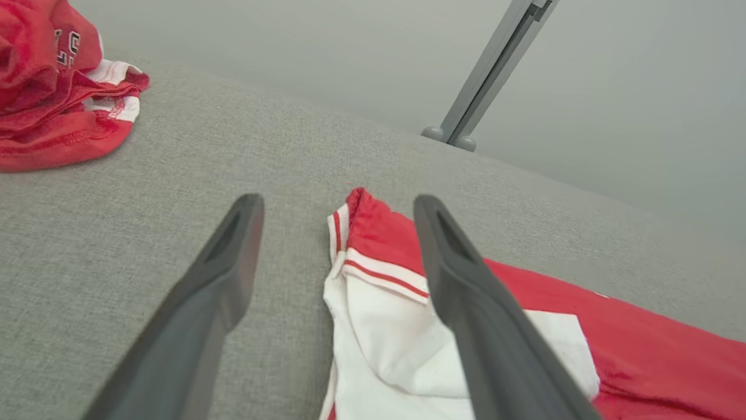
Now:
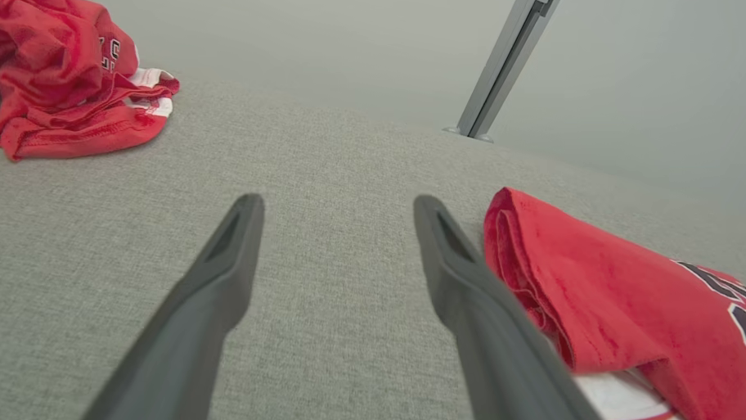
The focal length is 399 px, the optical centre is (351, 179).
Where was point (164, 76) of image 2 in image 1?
[131, 71]
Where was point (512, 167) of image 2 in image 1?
[499, 185]
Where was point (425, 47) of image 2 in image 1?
[415, 43]
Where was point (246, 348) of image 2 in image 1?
[214, 415]
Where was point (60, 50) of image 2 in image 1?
[6, 50]
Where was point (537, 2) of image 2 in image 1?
[532, 6]
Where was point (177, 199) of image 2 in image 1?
[140, 226]
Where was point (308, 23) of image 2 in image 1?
[294, 8]
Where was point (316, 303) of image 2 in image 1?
[293, 357]
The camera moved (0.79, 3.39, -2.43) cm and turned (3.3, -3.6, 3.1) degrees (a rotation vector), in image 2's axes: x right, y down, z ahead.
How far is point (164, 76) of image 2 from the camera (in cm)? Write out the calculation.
Same point in image 1: (131, 71)
Lens distortion: small
With the camera's turn undone = (131, 71) rotated by (-3.3, 3.6, -3.1) degrees = (161, 109)
Parallax in y = 109 − 76 = 33 px
Pixels from centre = 109 − 179 = -70 px
Depth = (focal length × move down − pixels from centre × move ahead) / parallax = (399 × 3.39 − (-70) × (-2.43)) / 33 = (1352.61 − 170.1) / 33 = 1182.51 / 33 = 35.8 cm
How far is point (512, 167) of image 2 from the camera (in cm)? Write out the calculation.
Same point in image 1: (499, 185)
Lens distortion: small
With the camera's turn undone = (499, 185) rotated by (-3.3, 3.6, -3.1) degrees = (529, 200)
Parallax in y = 200 − 167 = 33 px
Pixels from centre = 200 − 179 = 21 px
Depth = (focal length × move down − pixels from centre × move ahead) / parallax = (399 × 3.39 − 21 × (-2.43)) / 33 = (1352.61 − (-51.03)) / 33 = 1403.64 / 33 = 42.5 cm
